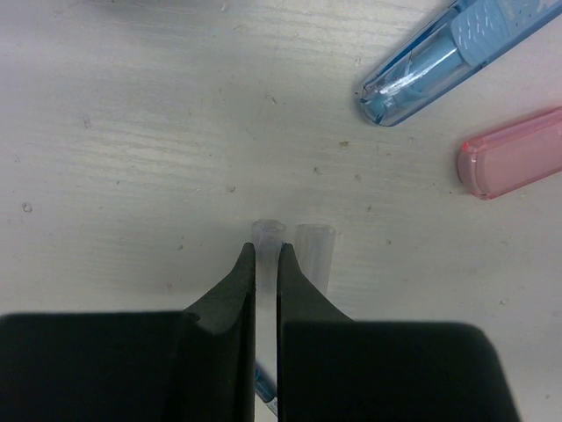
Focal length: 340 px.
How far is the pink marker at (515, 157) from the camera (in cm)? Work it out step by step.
True size ≈ 2.6 cm
Endpoints: (505, 127), (525, 185)
Size in the image = √((525 - 505)² + (185 - 127)²) = 61 px
Distance = focal length × true size / size in the image = 340 × 2.6 / 61 = 14.5 cm
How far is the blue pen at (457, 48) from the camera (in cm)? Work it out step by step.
True size ≈ 2.4 cm
Endpoints: (436, 18), (475, 73)
Size in the image = √((475 - 436)² + (73 - 18)²) = 67 px
Distance = focal length × true size / size in the image = 340 × 2.4 / 67 = 12.2 cm
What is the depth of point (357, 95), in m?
0.134
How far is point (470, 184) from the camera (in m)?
0.141
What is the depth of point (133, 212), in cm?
14.6
